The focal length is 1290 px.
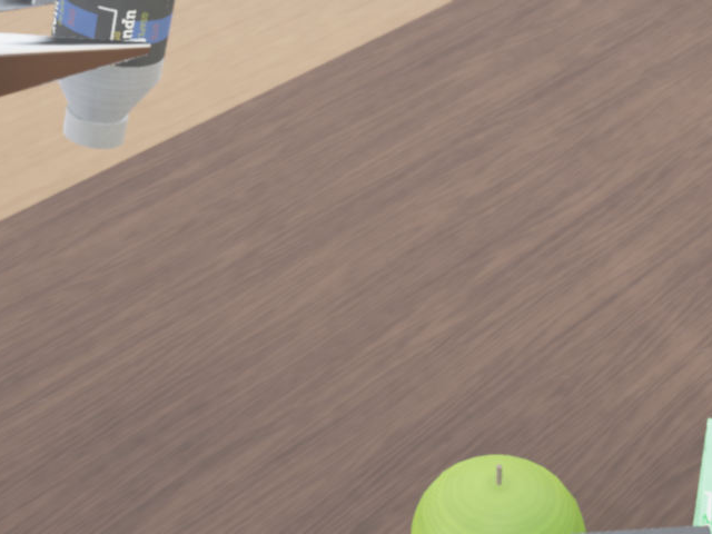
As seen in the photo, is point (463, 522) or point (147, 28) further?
point (147, 28)

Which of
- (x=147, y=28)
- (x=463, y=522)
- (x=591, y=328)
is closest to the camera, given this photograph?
(x=463, y=522)

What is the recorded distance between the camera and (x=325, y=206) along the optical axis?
2.917 feet

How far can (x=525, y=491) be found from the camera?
0.56 metres

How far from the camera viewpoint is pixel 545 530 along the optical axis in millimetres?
547

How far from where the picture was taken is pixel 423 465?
26.52 inches

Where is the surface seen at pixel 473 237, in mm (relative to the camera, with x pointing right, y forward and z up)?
(77, 848, 19)

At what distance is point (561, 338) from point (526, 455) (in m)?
0.10

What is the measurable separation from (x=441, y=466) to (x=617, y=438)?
0.10 m

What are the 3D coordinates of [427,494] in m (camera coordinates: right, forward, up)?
(0.032, 0.574, -0.102)

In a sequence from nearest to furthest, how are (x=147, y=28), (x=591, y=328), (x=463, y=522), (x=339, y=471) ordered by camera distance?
(x=463, y=522) → (x=147, y=28) → (x=339, y=471) → (x=591, y=328)

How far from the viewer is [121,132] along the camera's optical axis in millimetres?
630

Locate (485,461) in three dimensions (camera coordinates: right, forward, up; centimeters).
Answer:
(5.8, 57.5, -8.7)

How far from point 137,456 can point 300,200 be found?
0.873 feet

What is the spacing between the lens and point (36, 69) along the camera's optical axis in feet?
1.77

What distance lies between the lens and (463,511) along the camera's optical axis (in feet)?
1.81

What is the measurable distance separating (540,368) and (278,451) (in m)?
0.16

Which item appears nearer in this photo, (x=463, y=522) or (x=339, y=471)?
(x=463, y=522)

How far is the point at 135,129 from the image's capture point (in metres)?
2.90

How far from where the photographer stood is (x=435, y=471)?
0.67 meters

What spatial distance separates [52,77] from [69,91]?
57 mm

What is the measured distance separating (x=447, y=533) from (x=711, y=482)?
5.99 inches
